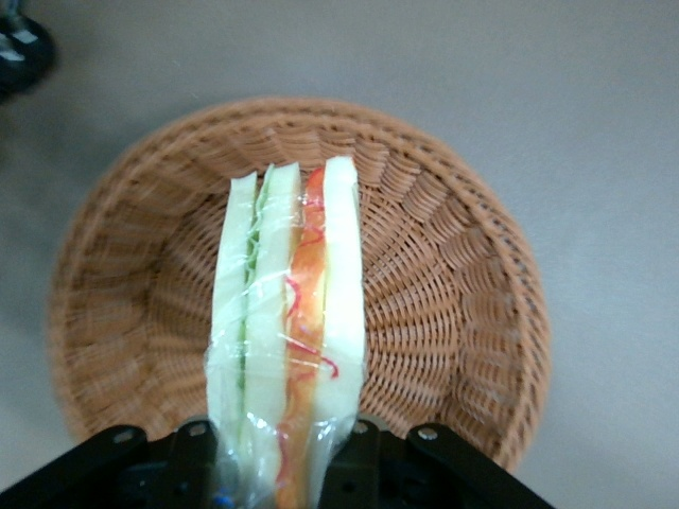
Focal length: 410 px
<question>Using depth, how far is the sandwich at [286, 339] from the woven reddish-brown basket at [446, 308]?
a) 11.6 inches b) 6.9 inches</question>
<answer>b) 6.9 inches</answer>
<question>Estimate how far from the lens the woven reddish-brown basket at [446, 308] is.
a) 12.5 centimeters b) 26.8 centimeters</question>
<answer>b) 26.8 centimeters</answer>
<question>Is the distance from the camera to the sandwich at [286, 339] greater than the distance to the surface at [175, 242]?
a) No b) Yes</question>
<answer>a) No</answer>
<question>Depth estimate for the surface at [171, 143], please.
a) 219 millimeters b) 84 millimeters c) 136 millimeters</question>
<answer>a) 219 millimeters</answer>
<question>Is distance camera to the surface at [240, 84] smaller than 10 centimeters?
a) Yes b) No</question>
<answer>b) No</answer>
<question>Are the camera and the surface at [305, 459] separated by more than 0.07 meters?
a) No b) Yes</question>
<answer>b) Yes</answer>
